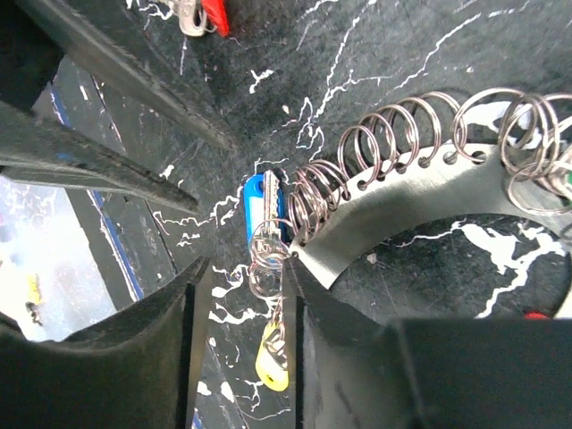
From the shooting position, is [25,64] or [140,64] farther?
[25,64]

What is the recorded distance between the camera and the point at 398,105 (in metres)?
0.135

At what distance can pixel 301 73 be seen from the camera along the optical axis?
15.7 cm

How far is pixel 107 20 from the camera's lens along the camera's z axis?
0.339 feet

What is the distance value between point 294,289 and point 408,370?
2.93 inches

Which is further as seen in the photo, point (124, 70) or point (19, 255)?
point (19, 255)

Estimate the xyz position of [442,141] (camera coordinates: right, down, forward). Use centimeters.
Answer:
(5.1, -2.4, 13.0)

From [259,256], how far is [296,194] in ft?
0.125

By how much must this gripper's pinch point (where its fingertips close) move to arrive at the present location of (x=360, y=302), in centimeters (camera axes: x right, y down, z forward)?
(4.8, 1.9, 2.0)

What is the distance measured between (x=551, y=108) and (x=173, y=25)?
0.173m

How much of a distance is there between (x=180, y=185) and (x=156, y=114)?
0.044m

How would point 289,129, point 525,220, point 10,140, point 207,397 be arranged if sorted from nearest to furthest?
point 10,140, point 525,220, point 289,129, point 207,397

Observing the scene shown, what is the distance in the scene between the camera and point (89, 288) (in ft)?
1.234

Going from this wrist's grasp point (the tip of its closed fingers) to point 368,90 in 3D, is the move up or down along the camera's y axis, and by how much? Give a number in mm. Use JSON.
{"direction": "up", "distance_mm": 64}

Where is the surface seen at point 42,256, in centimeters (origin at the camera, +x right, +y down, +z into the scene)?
(-30.1, 5.2, 46.0)

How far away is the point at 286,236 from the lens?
184 mm

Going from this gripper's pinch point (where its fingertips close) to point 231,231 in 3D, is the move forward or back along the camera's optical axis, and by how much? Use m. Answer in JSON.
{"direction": "forward", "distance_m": 0.063}

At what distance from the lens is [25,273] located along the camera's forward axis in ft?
1.785

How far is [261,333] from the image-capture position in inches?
8.59

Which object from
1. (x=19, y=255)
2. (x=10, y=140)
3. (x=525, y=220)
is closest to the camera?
(x=10, y=140)

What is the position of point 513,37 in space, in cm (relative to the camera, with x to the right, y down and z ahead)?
(6.3, -4.9, 11.1)

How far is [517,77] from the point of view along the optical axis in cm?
11.3

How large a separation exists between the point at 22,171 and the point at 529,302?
7.17 inches

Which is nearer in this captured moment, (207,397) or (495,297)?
(495,297)

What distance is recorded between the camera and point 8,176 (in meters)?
0.141

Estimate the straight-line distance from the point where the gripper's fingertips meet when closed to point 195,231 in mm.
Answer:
95

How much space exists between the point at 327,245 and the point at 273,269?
0.034 metres
